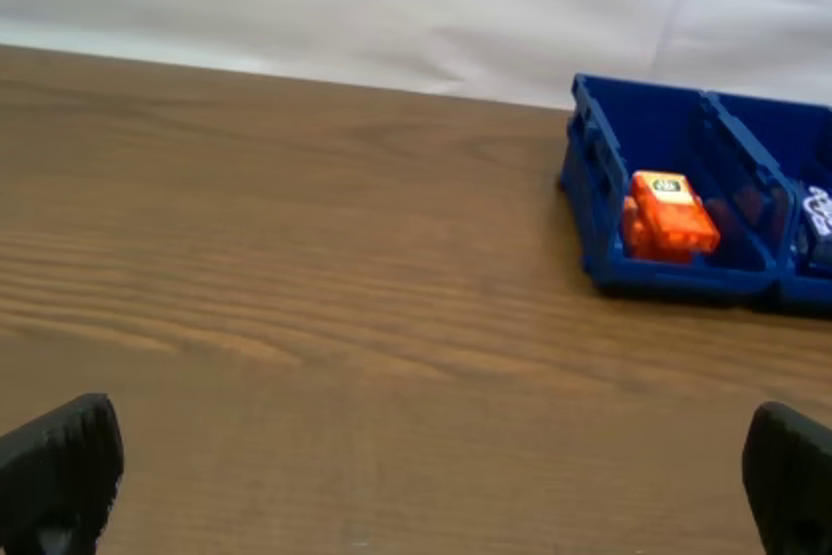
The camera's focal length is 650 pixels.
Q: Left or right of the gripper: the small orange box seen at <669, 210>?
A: Looks like right.
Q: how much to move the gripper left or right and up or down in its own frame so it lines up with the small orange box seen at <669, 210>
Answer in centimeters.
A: It's 13.5 cm to the right and 10.8 cm down in the gripper's frame.
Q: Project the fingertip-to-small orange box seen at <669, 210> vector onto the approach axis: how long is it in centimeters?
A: 29.0 cm or so.
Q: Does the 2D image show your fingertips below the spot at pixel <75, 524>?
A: No.
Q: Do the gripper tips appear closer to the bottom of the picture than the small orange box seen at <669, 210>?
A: Yes.
